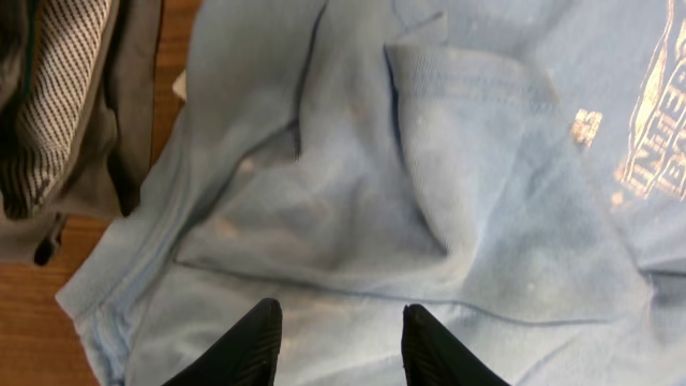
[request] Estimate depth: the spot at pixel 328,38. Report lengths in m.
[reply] approximately 0.140 metres
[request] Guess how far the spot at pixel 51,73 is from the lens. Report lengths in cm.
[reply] approximately 11.5 centimetres
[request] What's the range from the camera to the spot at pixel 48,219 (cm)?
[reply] approximately 15.0 centimetres
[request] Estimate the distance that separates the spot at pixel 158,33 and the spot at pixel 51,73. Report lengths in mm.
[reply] approximately 41 millimetres
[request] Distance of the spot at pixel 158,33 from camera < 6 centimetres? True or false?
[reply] false
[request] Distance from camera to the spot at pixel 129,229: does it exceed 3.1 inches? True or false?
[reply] true
